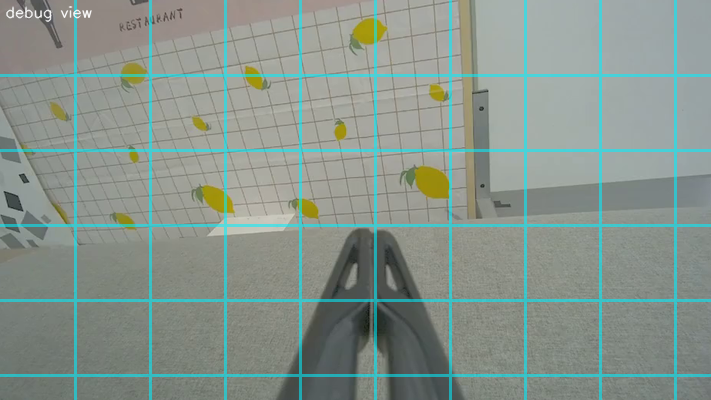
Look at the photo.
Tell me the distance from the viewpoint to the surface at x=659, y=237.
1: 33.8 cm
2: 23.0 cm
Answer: 1
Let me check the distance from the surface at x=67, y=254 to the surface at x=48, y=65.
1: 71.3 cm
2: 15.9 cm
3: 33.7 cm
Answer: 1
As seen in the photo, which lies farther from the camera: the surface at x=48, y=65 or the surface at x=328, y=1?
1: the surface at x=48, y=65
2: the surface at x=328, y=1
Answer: 1
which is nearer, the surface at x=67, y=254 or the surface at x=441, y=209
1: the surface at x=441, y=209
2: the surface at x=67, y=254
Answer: 2
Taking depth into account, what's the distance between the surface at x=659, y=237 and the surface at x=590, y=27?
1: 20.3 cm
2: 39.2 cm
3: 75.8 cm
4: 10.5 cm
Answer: 3
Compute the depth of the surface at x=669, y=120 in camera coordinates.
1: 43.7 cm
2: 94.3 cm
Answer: 2
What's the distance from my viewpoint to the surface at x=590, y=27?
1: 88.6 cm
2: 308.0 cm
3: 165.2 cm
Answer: 1
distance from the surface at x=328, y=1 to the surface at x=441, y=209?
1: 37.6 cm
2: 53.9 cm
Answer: 2
